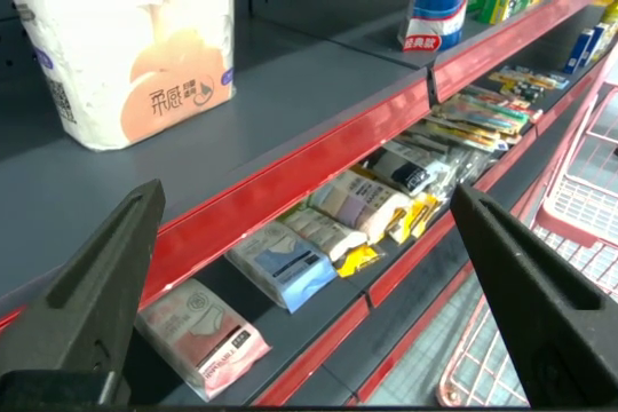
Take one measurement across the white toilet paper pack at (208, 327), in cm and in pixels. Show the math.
True span ≈ 13.1 cm
Edge pixels: (170, 365), (230, 307)
Span in the image = √((230 − 170)² + (365 − 307)²) = 83 px
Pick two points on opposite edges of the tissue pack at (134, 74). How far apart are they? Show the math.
True span ≈ 15.0 cm
Edge pixels: (45, 74), (231, 74)
Span in the image = 231 − 45 = 186 px
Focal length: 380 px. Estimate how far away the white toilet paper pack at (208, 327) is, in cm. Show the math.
Distance = focal length × true span / span in the image = 380 × 13.1 / 83 = 60.0 cm
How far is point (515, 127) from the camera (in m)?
1.07
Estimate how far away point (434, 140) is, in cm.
97.4
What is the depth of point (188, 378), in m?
0.59
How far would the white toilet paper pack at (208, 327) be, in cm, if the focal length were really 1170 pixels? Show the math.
Distance = focal length × true span / span in the image = 1170 × 13.1 / 83 = 184.7 cm
